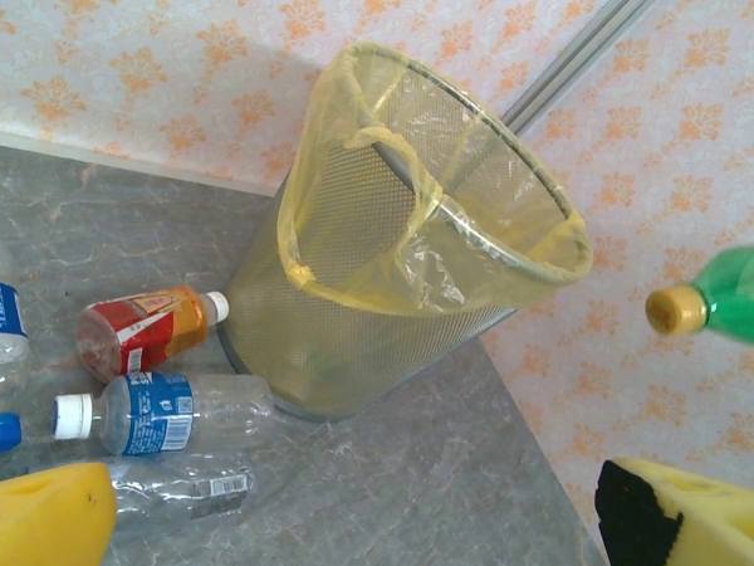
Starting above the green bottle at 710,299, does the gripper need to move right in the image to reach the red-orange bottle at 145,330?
no
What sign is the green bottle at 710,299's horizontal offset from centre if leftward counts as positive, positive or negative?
negative
